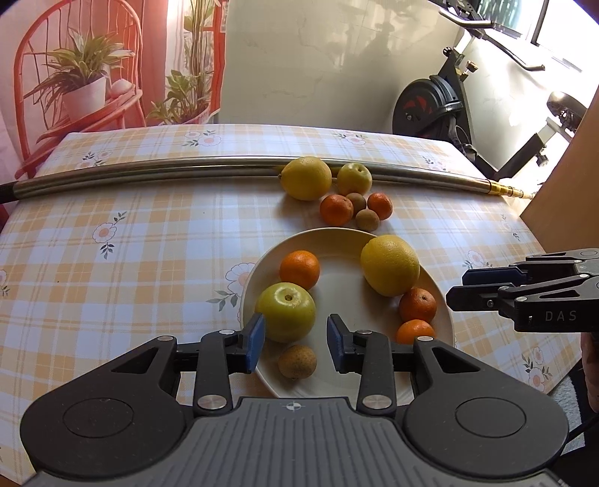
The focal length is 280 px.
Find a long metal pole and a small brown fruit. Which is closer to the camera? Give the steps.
Long metal pole: at (149, 178), depth ≈ 32.1 cm
Small brown fruit: at (297, 362), depth ≈ 19.5 cm
Comparison: 19.5 < 32.1
Answer: small brown fruit
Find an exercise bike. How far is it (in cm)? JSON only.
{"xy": [449, 104], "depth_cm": 95.1}
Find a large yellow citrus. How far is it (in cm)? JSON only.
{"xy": [390, 263], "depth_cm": 24.2}
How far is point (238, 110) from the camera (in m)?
1.297
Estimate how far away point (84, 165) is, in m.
0.338
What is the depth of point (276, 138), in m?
0.450
